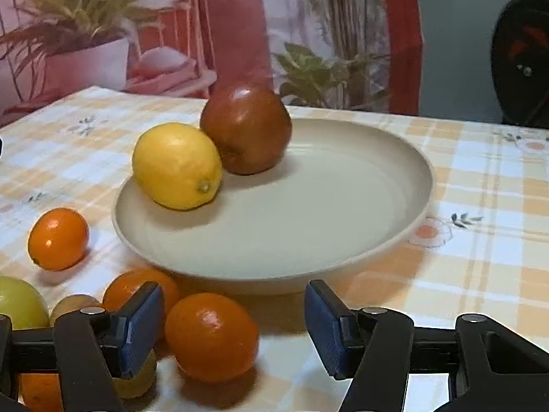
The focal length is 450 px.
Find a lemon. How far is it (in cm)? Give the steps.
Pixel: (178, 171)
Edges: (132, 166), (221, 166)
Apparent span = 221 − 132 = 89 px
True span ≈ 5.7 cm
Distance = focal length × true span ÷ apparent span = 450 × 5.7 ÷ 89 = 28.8 cm
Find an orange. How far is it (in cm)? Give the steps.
Pixel: (212, 336)
Edges: (192, 294), (234, 379)
Apparent span = √((234 − 192)² + (379 − 294)²) = 95 px
True span ≈ 3.7 cm
Distance = focal length × true span ÷ apparent span = 450 × 3.7 ÷ 95 = 17.5 cm
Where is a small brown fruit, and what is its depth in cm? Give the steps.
Pixel: (246, 119)
Edges: (224, 86), (272, 166)
Apparent span = √((272 − 224)² + (166 − 86)²) = 93 px
True span ≈ 6.6 cm
Distance = focal length × true span ÷ apparent span = 450 × 6.6 ÷ 93 = 31.9 cm
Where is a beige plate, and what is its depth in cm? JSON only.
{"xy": [350, 188], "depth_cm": 28.9}
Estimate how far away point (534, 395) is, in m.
0.06
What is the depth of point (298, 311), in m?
0.21
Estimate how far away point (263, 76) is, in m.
0.84
